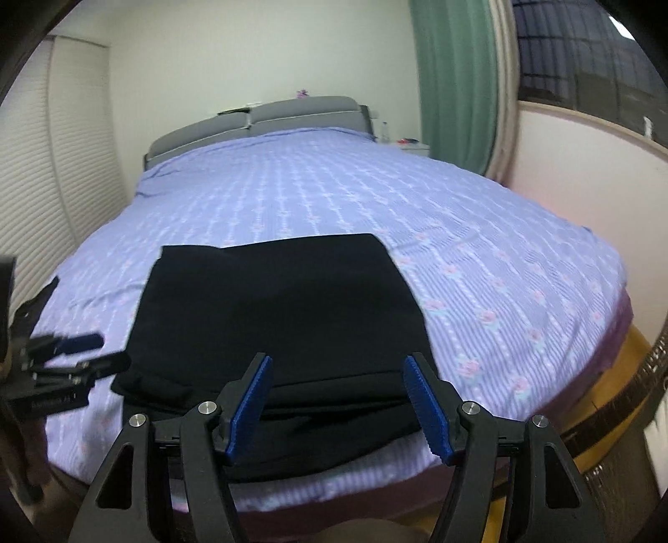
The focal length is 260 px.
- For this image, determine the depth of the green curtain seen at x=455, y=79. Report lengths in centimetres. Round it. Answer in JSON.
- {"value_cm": 134}
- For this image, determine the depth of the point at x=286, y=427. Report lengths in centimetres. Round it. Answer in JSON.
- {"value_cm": 14}
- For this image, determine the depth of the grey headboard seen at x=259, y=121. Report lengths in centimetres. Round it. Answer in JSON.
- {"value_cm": 169}
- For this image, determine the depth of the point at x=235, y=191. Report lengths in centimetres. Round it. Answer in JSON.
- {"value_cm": 68}
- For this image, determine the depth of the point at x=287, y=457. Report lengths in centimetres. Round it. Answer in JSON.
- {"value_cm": 13}
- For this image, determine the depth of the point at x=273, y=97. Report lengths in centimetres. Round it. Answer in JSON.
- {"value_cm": 182}
